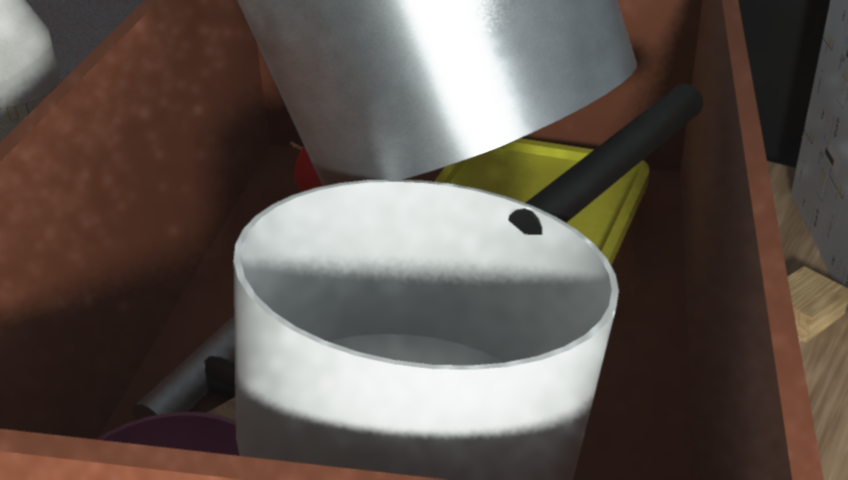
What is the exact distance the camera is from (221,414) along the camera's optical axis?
2.162ft

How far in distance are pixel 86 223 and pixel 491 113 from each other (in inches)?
10.96

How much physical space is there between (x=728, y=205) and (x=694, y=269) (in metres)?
0.166

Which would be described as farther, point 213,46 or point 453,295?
point 213,46

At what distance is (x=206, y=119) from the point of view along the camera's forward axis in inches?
32.48

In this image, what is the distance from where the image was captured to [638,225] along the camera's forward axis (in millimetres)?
863

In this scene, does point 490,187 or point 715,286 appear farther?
point 490,187

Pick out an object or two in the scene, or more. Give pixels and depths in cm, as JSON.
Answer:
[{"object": "pot", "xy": [432, 309], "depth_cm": 57.0}]

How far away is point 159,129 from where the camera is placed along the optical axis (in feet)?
2.423

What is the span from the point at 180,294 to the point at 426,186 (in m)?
0.329

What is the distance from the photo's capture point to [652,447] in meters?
0.660

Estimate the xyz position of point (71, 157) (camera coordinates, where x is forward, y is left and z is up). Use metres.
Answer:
(0.618, 0.208, 0.049)

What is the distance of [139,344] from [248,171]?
246mm

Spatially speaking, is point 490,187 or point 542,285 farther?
point 490,187

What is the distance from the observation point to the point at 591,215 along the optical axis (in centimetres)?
82.1

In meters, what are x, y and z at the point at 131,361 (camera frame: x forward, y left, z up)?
(0.722, 0.202, -0.084)

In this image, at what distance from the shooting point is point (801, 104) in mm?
951

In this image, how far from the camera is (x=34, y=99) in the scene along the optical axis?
0.757 m
